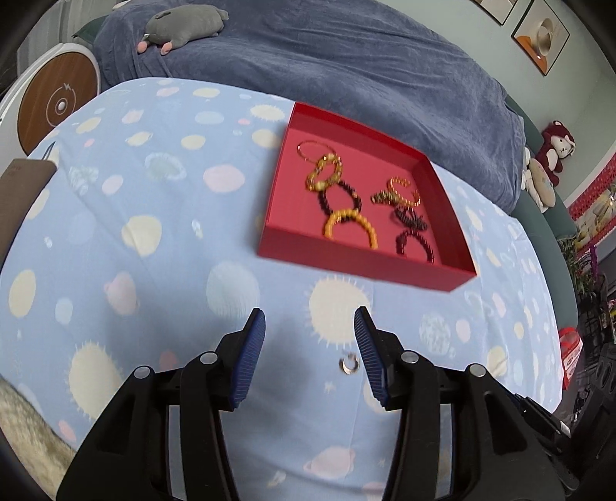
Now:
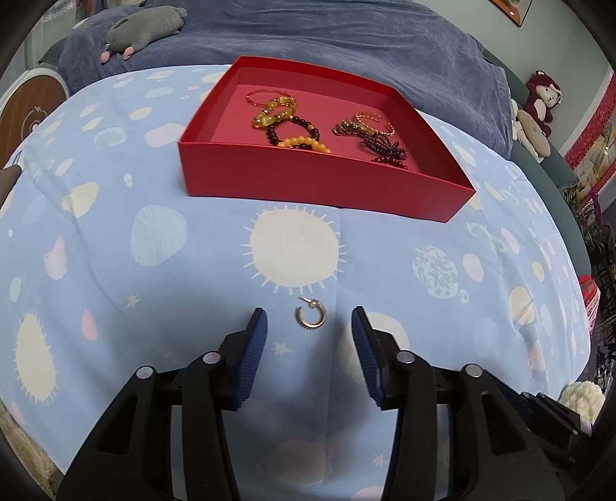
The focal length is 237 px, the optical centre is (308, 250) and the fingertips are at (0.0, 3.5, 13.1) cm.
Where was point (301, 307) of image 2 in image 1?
[343, 359]
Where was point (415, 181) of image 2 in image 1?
[430, 269]
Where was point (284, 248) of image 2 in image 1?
[334, 313]
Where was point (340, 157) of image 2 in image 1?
[379, 253]
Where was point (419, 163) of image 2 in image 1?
[436, 238]
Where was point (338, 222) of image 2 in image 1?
[372, 293]
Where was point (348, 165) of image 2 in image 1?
[384, 258]
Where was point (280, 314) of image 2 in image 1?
[329, 363]
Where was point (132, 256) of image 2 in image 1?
[209, 308]
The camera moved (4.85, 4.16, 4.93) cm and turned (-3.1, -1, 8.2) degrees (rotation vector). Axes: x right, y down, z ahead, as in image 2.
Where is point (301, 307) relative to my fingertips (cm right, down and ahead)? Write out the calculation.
In image 1: (343, 359)
Lens distortion: too large to triangulate
Depth by eye ~ 13.4 cm
Right of the camera = (x - centre x) * depth / focal length = (301 - 308) * 13.4 / 237 = -0.4 cm
Down from the camera = (y - centre y) * depth / focal length = (307 - 250) * 13.4 / 237 = 3.2 cm
Offset = (right, down, depth) - fingertips = (-0.4, 3.2, 13.4) - (0.0, 3.5, 13.1) = (-0.4, -0.3, 0.3) cm
Would the fingertips close on that exact spot? yes
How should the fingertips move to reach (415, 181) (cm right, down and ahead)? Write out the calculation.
In image 1: (430, 269)
Lens distortion: too large to triangulate
Depth by eye ~ 16.2 cm
Right of the camera ~ 8.1 cm
Down from the camera ~ -5.2 cm
Offset = (right, down, depth) - fingertips = (8.1, -5.2, 16.2) - (0.0, 3.5, 13.1) = (8.1, -8.7, 3.1) cm
Would the fingertips close on that exact spot? no
